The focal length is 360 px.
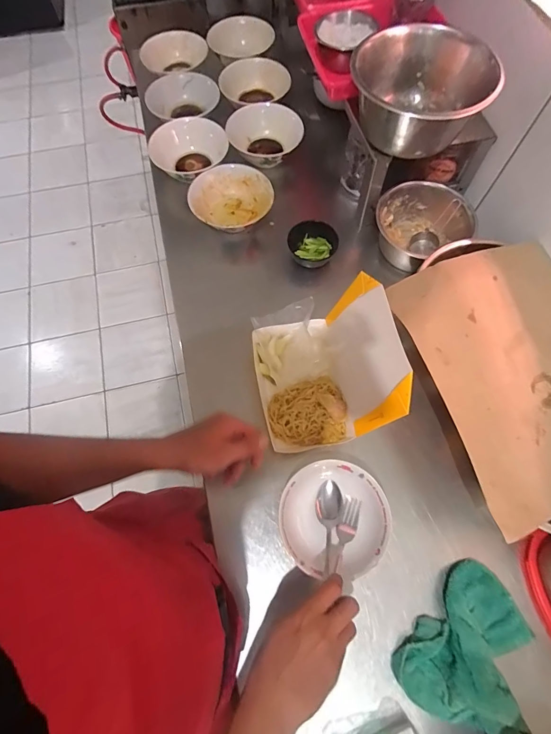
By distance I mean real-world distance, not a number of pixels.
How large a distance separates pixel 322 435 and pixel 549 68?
610mm

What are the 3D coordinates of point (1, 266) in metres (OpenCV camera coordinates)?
(-1.357, -0.497, 1.785)

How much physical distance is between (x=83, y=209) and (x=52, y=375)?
956mm

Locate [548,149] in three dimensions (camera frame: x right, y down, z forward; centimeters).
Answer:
(41.0, -32.7, 54.1)

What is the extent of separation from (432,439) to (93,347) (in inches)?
57.42

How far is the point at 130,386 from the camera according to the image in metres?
1.517

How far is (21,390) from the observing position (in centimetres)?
152.9

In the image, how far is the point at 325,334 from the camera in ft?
1.930

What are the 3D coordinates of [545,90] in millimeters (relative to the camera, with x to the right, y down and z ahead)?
(384, -393, 513)

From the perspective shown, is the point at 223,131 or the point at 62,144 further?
the point at 62,144

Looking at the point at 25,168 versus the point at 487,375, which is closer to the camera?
the point at 487,375

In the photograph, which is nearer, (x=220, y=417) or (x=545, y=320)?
(x=220, y=417)

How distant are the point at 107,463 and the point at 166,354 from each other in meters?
1.171

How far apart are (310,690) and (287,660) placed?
33 mm

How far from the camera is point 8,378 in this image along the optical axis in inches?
61.04

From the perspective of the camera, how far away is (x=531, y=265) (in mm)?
538

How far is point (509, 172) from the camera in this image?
0.604 meters

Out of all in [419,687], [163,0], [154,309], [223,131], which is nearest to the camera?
[419,687]

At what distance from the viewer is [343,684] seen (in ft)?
1.493

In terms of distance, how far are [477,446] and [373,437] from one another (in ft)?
0.555

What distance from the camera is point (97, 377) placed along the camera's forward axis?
59.31 inches

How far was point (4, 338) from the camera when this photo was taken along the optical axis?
63.82 inches

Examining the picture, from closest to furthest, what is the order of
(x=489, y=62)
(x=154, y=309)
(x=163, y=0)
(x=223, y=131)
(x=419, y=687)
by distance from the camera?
(x=419, y=687)
(x=489, y=62)
(x=223, y=131)
(x=163, y=0)
(x=154, y=309)
